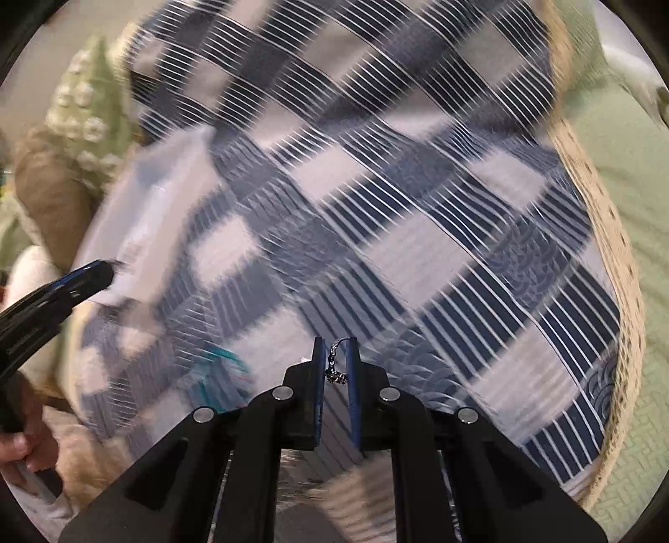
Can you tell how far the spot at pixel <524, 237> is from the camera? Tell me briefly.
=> The spot at pixel <524, 237> sits about 18.3 cm away.
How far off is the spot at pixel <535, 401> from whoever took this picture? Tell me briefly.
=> About 13.3 cm.
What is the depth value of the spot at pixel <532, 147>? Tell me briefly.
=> The spot at pixel <532, 147> sits about 21.8 cm away.
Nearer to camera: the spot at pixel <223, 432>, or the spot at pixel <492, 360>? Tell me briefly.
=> The spot at pixel <223, 432> is closest.
